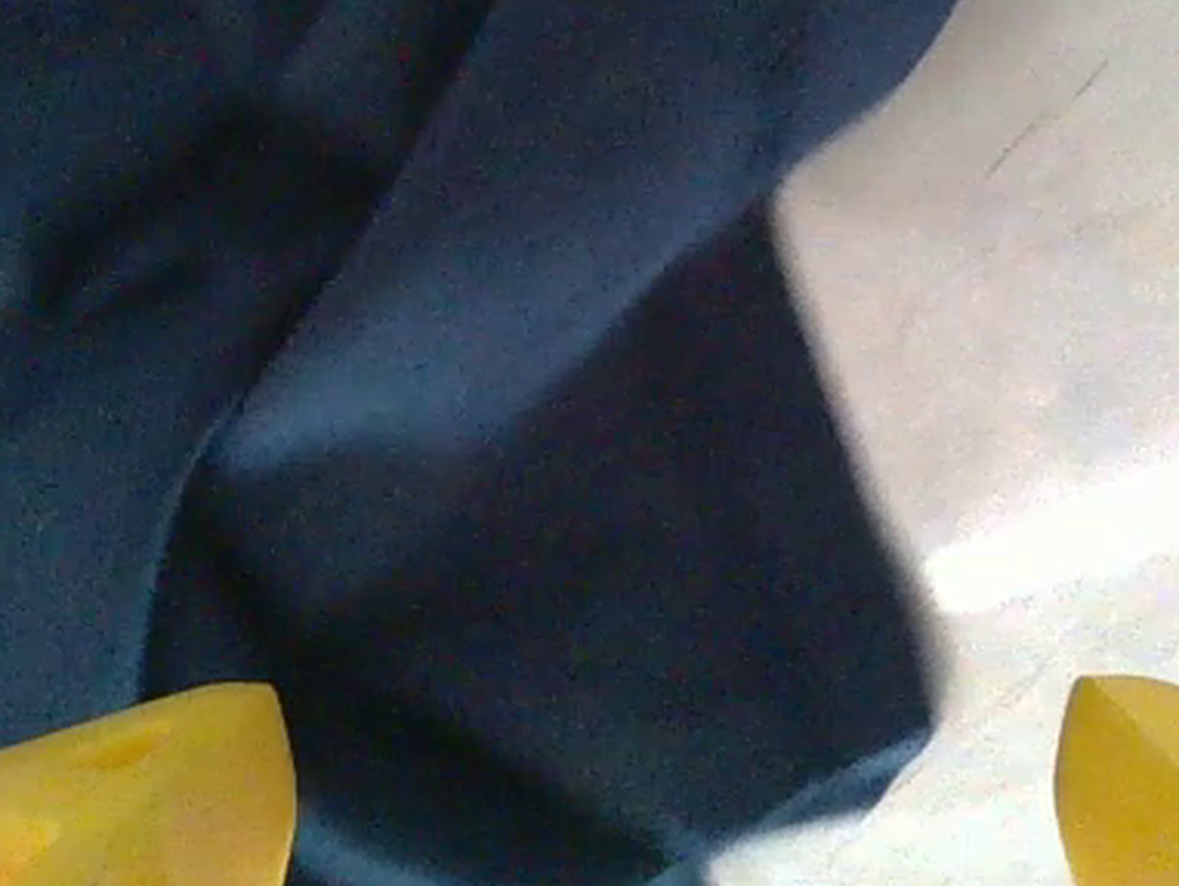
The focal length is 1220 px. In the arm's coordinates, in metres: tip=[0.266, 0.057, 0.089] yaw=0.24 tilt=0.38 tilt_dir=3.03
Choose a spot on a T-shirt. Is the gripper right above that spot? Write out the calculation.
T-shirt: at (449, 473)
Spot straight below the gripper: (871, 367)
Gap right in the picture ~ -0.053 m
Gap up in the picture ~ -0.014 m
Picture right, in the arm's axes = (cos(yaw), sin(yaw)) = (cos(0.24), sin(0.24)) = (0.971, 0.238)
Picture up, in the arm's axes = (-sin(yaw), cos(yaw)) = (-0.238, 0.971)
Move = gap right * picture right + gap up * picture up = -0.053 * (0.971, 0.238) + (-0.014) * (-0.238, 0.971) = (-0.048, -0.026) m
New position = tip + move = (0.266, 0.057) + (-0.048, -0.026) = (0.218, 0.031) m
Distance to move = sqrt((-0.048)**2 + (-0.026)**2) = 0.055 m
Lined up (within 0.02 m)? 0.055 >= 0.02, so no
